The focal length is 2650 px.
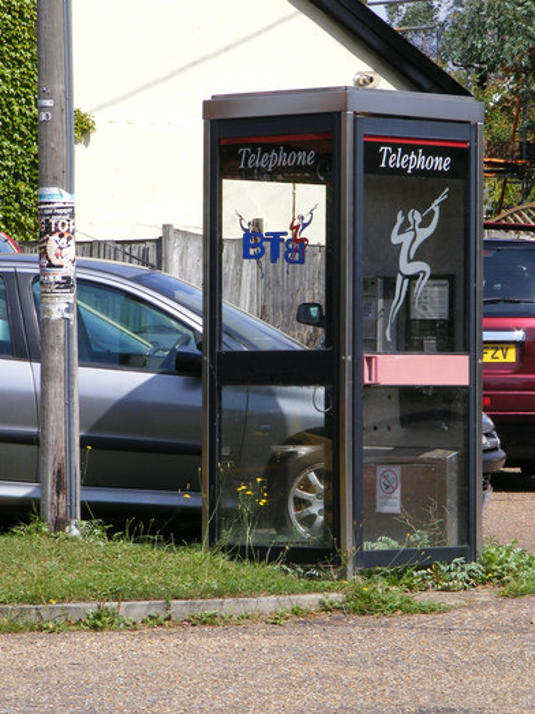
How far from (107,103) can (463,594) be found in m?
27.5

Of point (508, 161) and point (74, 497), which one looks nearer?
point (74, 497)

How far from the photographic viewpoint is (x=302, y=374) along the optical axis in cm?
1344

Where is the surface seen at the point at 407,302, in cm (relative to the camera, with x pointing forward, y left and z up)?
(1408, -74, 29)

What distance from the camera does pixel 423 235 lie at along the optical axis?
14.2m

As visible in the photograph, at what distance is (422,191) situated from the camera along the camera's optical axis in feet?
46.2

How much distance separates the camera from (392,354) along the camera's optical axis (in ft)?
44.9

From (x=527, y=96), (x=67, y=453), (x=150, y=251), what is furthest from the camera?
(x=527, y=96)

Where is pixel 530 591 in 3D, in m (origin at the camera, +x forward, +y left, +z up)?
(13.47, -1.33, -1.19)

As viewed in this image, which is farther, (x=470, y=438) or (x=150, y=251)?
(x=150, y=251)

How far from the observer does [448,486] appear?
1412 centimetres

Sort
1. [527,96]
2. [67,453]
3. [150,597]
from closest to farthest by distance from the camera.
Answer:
[150,597] → [67,453] → [527,96]

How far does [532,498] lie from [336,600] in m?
8.43

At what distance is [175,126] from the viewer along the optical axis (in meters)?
41.8

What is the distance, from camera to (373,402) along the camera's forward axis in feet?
45.1

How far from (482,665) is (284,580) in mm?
2616

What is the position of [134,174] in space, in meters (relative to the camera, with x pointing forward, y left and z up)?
(41.11, 2.06, 2.83)

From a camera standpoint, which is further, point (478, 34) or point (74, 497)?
point (478, 34)

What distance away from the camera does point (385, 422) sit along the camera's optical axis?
1387cm

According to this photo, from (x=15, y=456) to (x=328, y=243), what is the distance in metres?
2.76

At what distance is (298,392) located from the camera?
44.7 feet

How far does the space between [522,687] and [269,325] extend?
505 cm

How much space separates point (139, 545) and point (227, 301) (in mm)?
1404
